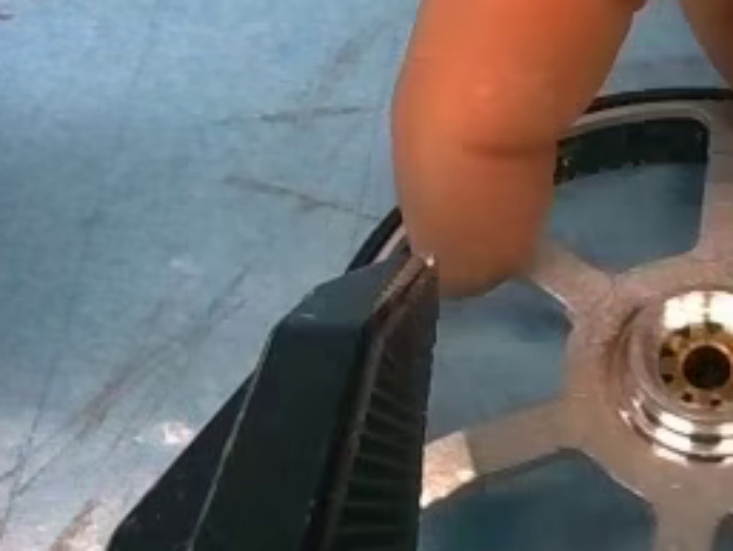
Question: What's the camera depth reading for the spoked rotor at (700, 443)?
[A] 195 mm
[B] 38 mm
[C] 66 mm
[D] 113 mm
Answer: [D] 113 mm

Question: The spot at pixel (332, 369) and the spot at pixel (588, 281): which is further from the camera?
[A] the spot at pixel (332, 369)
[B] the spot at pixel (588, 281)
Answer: [B] the spot at pixel (588, 281)

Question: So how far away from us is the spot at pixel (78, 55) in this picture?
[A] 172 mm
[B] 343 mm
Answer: [A] 172 mm

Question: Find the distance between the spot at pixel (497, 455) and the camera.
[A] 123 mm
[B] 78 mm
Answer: [A] 123 mm

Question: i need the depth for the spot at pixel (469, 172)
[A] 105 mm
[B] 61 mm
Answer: [A] 105 mm

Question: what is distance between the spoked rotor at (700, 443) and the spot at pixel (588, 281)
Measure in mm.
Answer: 23 mm

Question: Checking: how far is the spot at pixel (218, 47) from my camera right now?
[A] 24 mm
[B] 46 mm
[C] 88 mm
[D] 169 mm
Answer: [D] 169 mm

